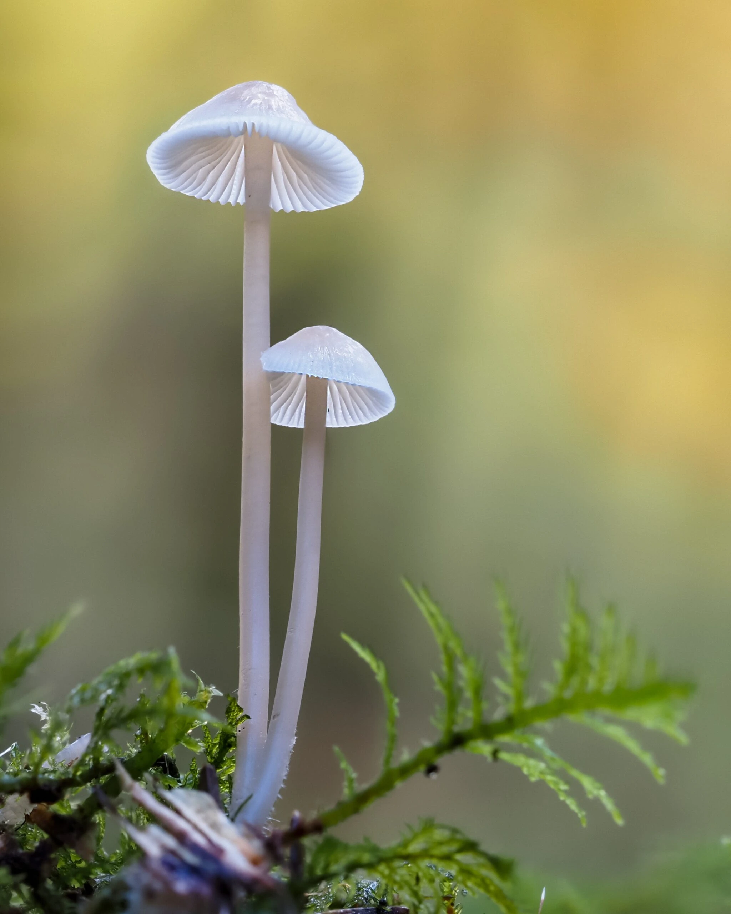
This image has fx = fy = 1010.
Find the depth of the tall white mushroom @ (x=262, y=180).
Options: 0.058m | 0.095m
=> 0.058m
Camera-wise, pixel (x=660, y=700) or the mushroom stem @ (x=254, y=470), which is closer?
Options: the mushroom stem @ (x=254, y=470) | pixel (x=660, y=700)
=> pixel (x=660, y=700)
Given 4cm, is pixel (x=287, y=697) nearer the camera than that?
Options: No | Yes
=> No
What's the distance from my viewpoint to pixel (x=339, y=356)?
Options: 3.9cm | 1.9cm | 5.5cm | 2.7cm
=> 5.5cm
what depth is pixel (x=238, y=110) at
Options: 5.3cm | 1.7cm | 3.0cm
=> 5.3cm
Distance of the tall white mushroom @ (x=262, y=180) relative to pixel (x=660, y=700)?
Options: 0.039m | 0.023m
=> 0.039m
